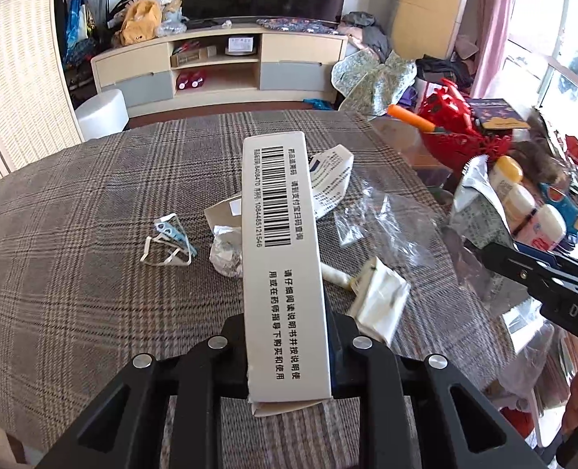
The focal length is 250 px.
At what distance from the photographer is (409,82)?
45.31 inches

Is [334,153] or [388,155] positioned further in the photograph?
[388,155]

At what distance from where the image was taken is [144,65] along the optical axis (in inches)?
37.82

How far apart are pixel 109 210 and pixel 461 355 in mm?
441

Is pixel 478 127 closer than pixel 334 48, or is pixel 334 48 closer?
pixel 478 127

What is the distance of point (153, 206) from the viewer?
272 mm

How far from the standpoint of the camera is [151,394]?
5.2 centimetres

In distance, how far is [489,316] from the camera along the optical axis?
0.215 metres

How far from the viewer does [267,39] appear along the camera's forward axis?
40.39 inches

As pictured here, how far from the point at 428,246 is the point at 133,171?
0.415m

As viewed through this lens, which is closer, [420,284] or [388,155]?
[420,284]

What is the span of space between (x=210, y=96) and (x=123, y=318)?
1397 mm

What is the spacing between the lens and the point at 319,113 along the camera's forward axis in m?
0.456

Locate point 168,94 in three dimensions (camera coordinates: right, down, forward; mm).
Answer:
(-697, -805, 1155)

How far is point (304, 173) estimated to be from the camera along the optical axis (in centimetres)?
8.6

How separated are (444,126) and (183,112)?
4.376 feet

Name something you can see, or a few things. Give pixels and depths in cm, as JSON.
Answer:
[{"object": "TV cabinet", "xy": [218, 69], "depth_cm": 128.8}, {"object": "white stool", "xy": [102, 111], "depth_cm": 82.3}, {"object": "face mask", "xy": [169, 243], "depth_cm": 24.1}, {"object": "white wrapper", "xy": [376, 296], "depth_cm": 17.6}, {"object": "plaid tablecloth", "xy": [88, 235], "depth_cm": 23.6}, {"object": "long white medicine box", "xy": [281, 256], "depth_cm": 7.7}]

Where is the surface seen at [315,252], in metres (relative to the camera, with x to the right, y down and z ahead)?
(0.008, 0.006, 0.077)
